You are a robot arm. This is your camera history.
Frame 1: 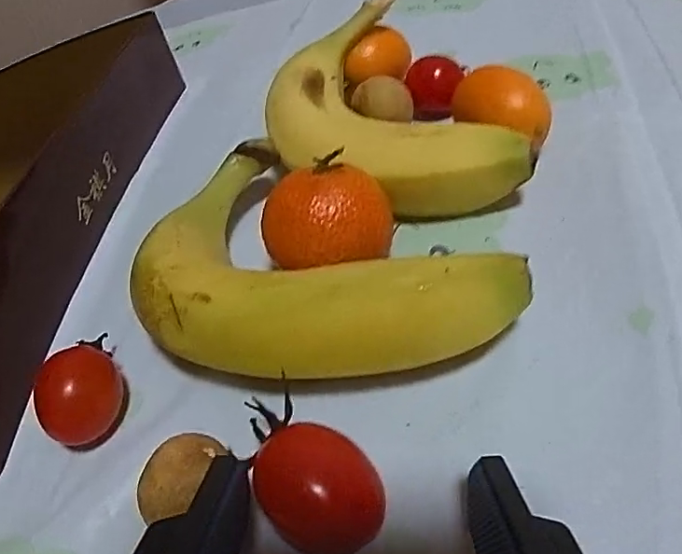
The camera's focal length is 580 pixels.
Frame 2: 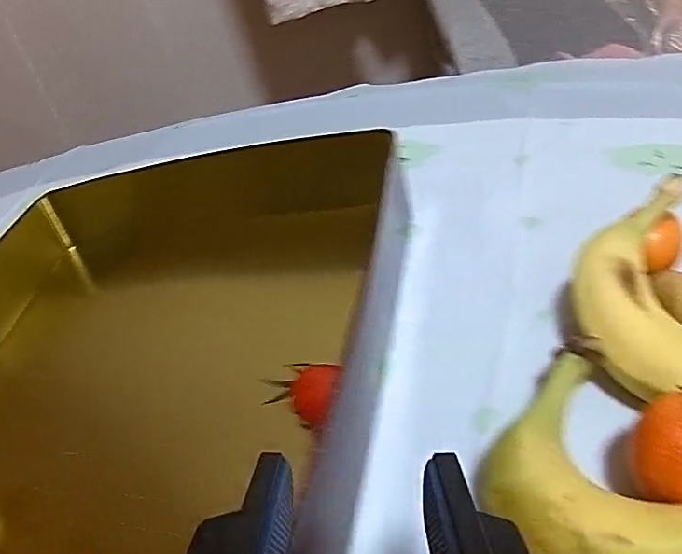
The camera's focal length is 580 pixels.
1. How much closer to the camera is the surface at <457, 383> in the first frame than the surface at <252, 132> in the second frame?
35.2 cm
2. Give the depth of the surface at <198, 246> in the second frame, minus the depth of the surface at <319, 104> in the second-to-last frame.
15.2 cm
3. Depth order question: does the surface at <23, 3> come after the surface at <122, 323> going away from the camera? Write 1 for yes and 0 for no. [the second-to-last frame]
1
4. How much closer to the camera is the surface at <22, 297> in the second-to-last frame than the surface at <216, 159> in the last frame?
16.3 cm
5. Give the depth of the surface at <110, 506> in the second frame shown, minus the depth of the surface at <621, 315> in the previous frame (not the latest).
7.6 cm
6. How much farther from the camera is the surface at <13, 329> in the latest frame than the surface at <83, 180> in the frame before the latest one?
12.5 cm
